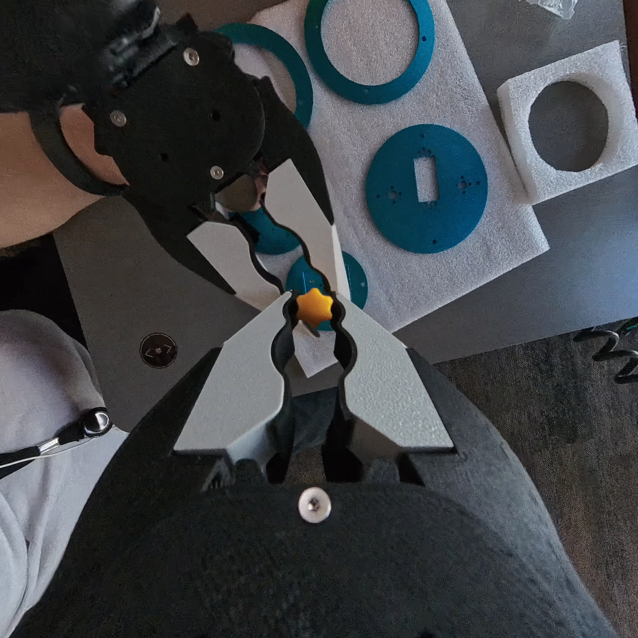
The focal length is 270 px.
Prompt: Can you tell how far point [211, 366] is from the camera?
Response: 0.088 m

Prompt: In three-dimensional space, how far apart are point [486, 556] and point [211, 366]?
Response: 0.080 m

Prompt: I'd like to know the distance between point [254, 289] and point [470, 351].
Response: 0.237 m

